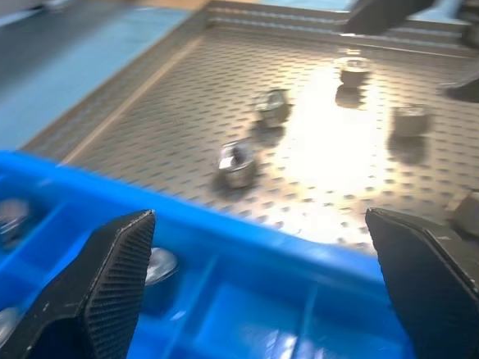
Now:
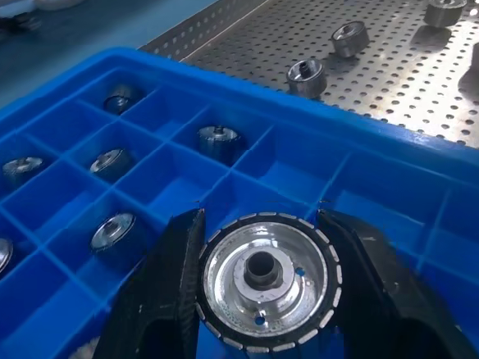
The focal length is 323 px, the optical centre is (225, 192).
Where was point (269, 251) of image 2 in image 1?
out of view
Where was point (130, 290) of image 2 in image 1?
on the gripper
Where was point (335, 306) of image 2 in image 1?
on the gripper
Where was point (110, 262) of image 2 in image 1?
out of view
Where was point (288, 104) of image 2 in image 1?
[234, 234]
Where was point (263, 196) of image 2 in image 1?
out of view
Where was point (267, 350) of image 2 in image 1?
out of view
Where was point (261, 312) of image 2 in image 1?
out of view
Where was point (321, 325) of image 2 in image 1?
out of view
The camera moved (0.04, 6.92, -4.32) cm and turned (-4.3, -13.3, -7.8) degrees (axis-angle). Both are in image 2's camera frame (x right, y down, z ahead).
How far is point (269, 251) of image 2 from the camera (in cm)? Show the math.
Match in image 1: out of view, so can't triangulate
Depth ≈ 8.6 cm
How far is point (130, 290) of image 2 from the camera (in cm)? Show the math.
Match in image 1: it moves with the camera, so can't triangulate
Depth ≈ 6.7 cm
